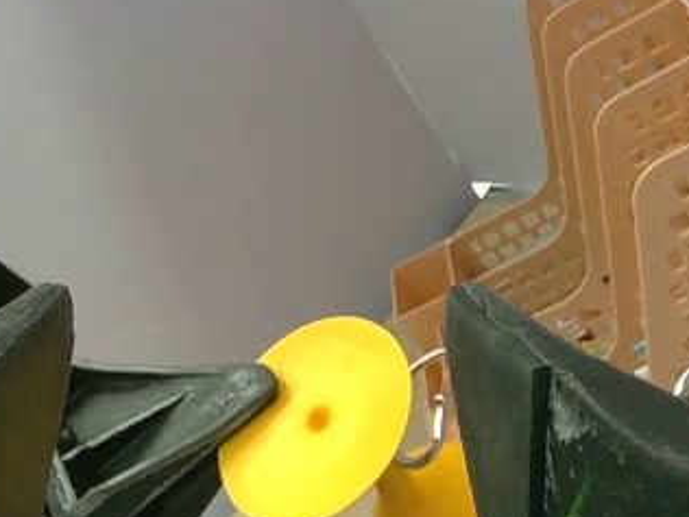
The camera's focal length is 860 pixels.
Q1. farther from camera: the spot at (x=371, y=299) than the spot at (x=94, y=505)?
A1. yes

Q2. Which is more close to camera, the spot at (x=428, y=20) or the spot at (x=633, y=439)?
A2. the spot at (x=633, y=439)

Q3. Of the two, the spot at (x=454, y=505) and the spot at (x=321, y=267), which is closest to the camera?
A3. the spot at (x=454, y=505)

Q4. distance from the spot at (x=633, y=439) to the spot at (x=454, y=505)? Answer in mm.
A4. ~215 mm

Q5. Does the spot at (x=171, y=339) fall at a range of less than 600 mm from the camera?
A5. no

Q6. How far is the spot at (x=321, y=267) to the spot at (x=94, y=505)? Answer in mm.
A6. ~695 mm

